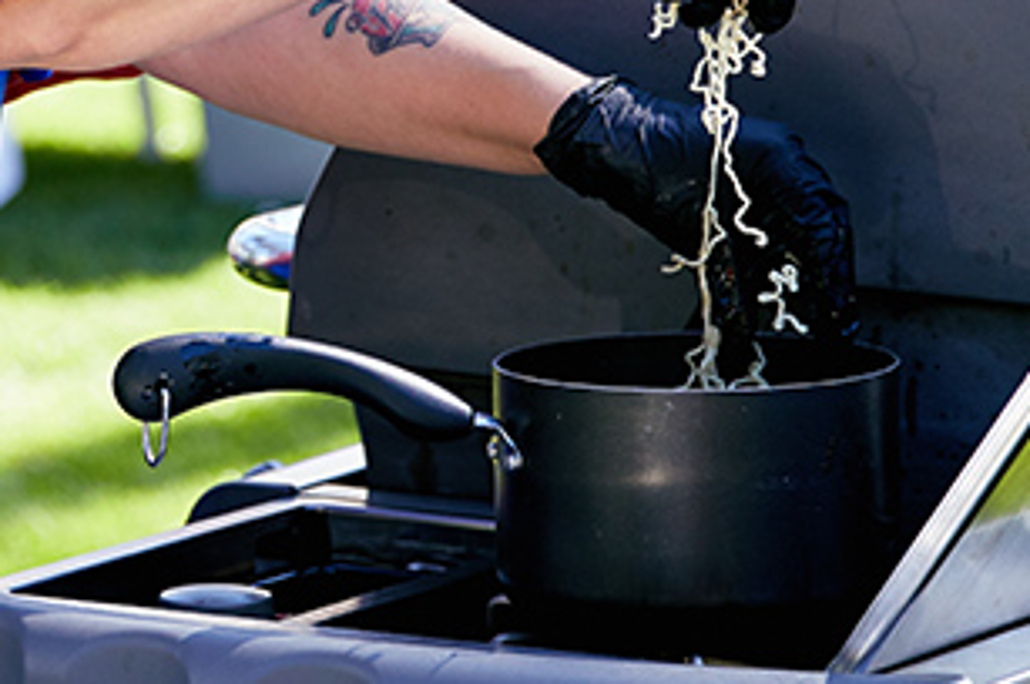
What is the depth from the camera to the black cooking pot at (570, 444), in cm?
149.2
